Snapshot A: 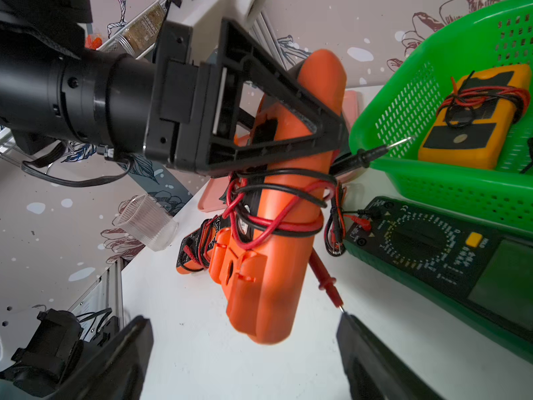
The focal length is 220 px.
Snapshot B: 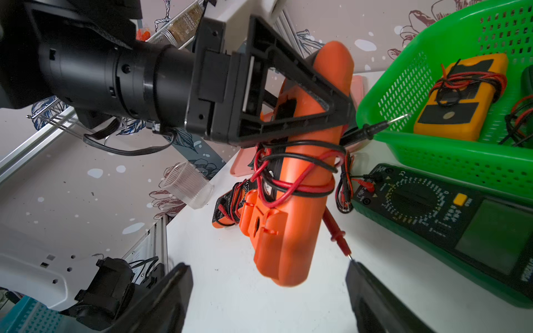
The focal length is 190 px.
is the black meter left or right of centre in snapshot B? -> Right
